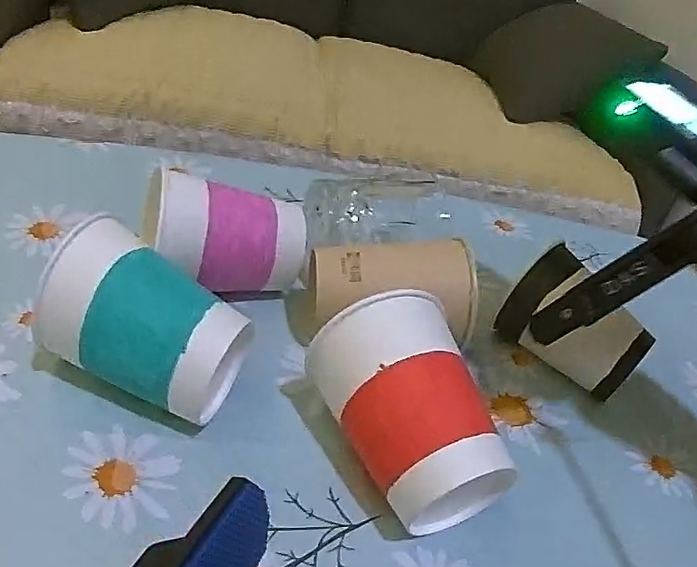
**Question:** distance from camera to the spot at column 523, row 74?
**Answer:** roughly 100.9 cm

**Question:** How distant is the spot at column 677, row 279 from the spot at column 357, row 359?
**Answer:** roughly 46.5 cm

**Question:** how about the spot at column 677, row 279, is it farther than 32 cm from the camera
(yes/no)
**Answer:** yes

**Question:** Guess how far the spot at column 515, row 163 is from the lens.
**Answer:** roughly 87.0 cm

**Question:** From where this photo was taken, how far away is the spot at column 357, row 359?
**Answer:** roughly 24.5 cm

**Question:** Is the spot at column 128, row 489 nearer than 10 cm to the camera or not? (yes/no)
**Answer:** no

